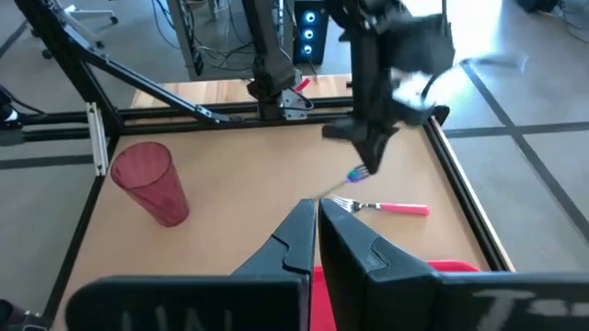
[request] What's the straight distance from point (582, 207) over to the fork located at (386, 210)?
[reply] approximately 170.1 cm
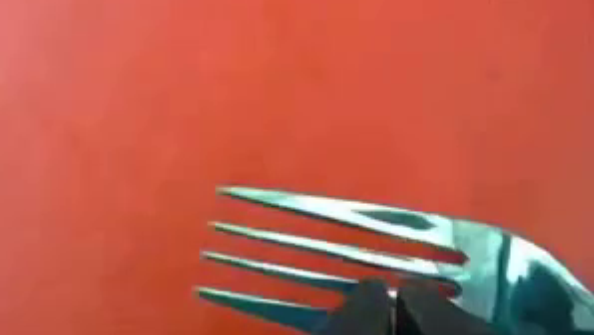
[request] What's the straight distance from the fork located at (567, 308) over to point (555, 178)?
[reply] approximately 2.7 cm
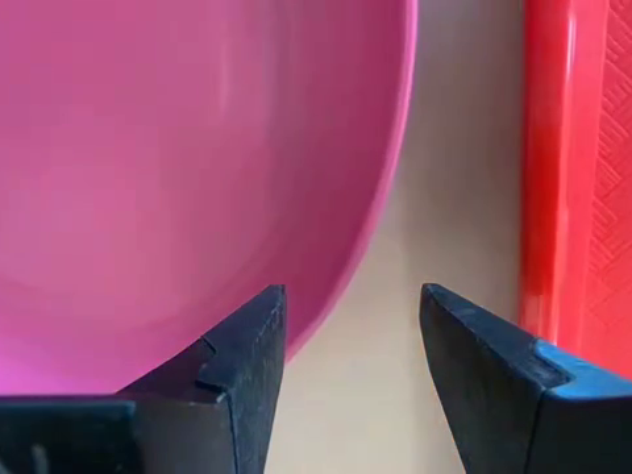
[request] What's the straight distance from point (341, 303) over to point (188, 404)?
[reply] approximately 10.4 cm
